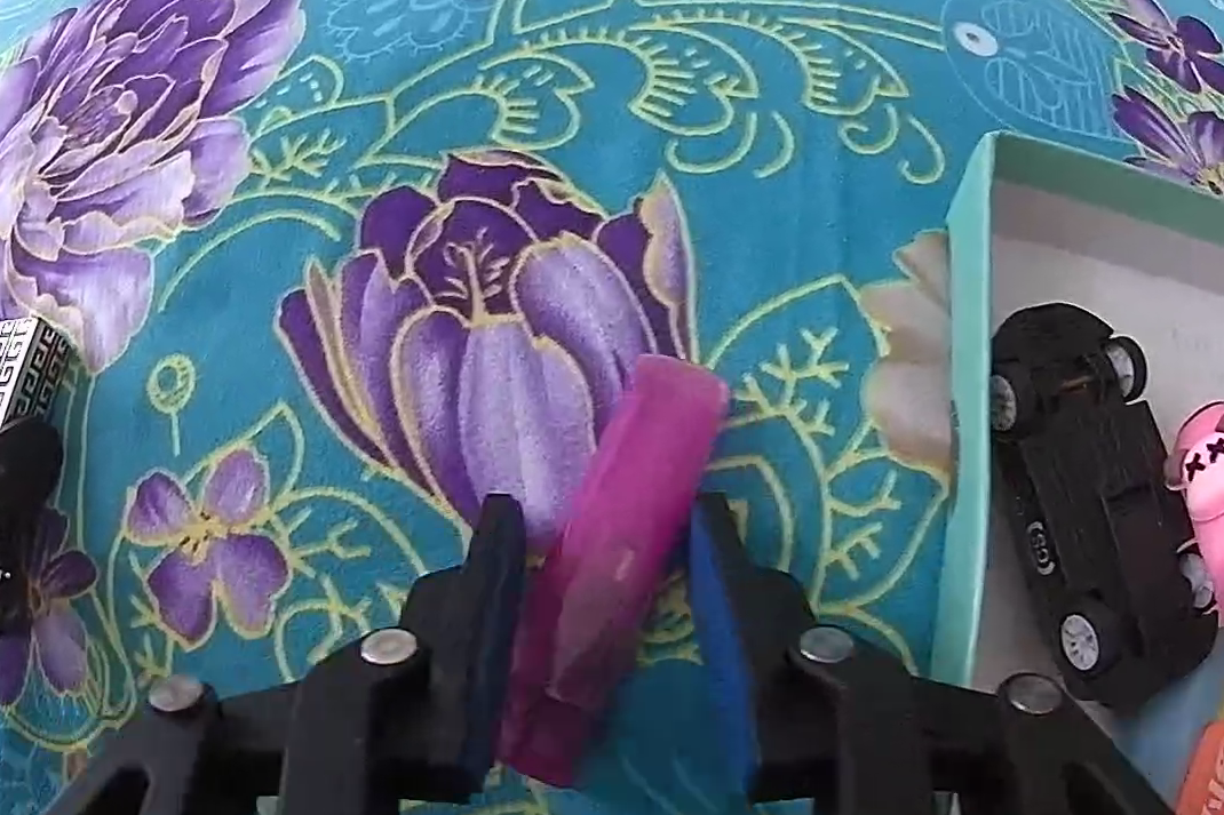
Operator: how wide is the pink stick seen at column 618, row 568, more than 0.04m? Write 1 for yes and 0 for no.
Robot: 0
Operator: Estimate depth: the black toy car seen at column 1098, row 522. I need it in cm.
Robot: approximately 9.0cm
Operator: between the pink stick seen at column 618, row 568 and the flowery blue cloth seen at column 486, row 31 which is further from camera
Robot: the flowery blue cloth
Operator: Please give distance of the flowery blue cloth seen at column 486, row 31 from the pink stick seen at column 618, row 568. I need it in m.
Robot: approximately 0.151m
